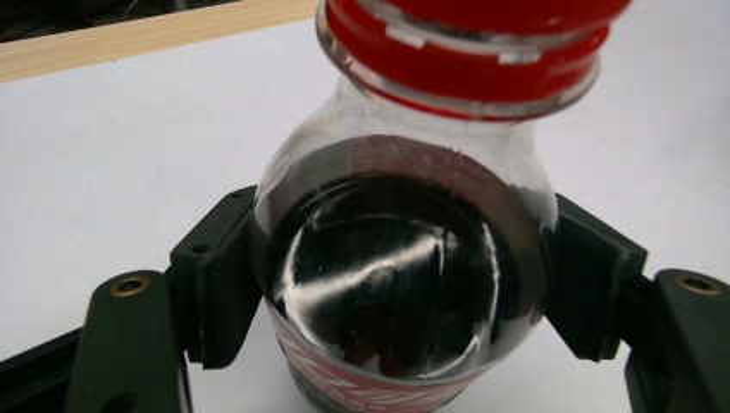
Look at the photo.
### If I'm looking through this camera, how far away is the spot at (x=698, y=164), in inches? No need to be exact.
9

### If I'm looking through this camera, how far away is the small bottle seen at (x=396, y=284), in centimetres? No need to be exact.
7

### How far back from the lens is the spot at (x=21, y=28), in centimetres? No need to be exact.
126

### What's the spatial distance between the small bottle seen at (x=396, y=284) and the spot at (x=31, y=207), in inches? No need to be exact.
8

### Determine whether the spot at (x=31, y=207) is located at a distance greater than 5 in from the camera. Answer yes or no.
Yes.

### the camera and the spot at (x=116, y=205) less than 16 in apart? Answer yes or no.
Yes.

